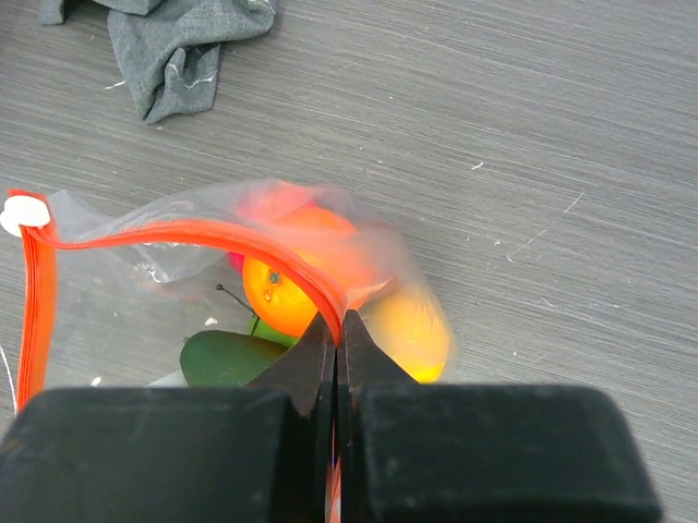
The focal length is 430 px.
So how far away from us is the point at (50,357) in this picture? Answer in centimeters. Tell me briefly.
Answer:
35.6 cm.
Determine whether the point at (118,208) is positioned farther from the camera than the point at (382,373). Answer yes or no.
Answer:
Yes.
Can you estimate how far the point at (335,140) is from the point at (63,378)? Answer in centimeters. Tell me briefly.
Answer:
It comes to 31.0 cm.
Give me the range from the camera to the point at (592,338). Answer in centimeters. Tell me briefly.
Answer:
I'd say 36.2 cm.
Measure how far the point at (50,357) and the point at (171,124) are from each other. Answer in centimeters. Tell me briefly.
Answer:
approx 22.8 cm
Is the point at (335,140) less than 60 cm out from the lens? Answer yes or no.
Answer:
Yes.
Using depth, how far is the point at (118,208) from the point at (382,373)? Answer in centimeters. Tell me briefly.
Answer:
Just about 36.3 cm.
